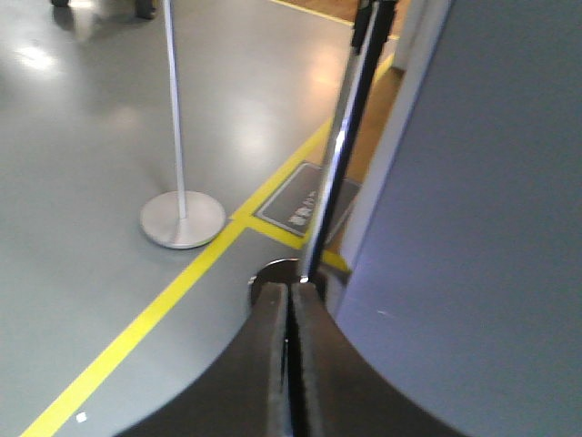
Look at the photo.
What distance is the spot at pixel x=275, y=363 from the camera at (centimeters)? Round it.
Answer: approximately 8 centimeters
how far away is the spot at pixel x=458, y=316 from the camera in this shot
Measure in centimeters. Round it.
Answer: approximately 60 centimeters
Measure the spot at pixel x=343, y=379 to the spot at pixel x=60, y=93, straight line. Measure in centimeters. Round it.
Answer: approximately 238 centimeters
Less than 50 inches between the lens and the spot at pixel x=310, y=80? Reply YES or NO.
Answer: NO
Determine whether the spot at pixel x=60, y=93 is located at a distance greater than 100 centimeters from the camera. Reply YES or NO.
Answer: YES
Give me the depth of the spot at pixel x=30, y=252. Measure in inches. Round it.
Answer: approximately 53 inches
